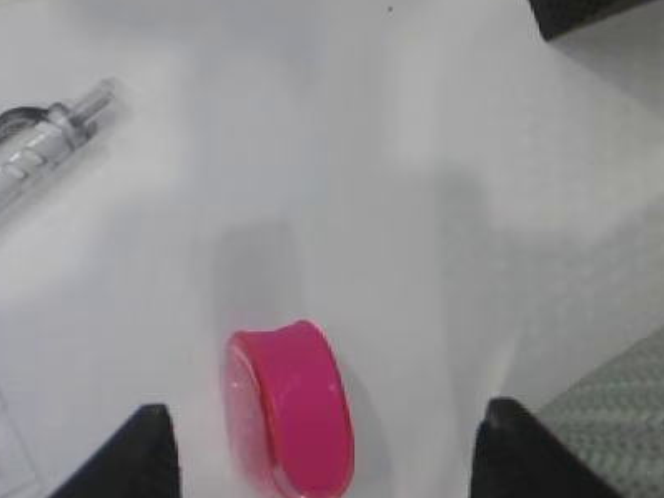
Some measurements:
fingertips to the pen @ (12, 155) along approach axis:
7.1 cm.
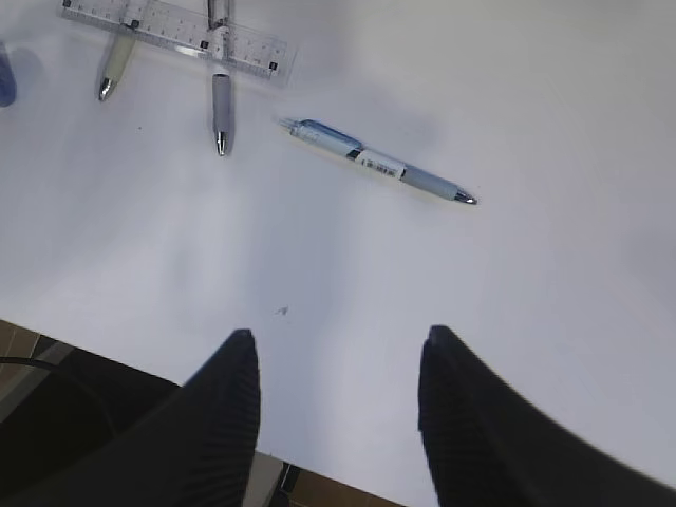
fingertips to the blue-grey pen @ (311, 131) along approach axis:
25.6 cm.
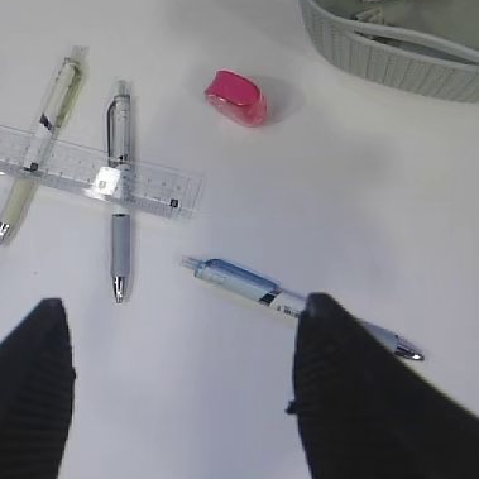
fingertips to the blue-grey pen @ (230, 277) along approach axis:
21.9 cm.
